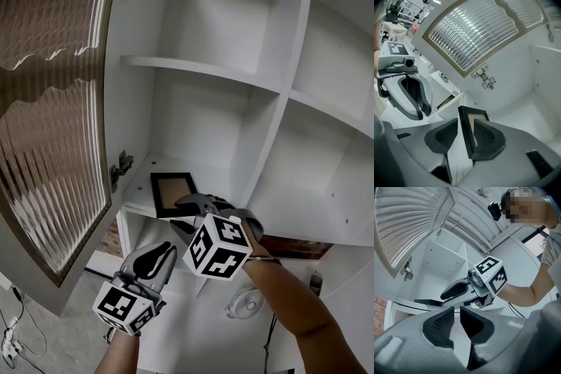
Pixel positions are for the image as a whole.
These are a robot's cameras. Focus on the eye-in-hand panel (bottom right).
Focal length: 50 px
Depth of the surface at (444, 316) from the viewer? 6.6 cm
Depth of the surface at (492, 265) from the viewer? 11.9 cm
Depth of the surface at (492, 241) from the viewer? 136.8 cm
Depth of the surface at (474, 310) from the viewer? 8.9 cm
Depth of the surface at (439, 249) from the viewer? 27.6 cm
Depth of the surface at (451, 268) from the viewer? 43.1 cm
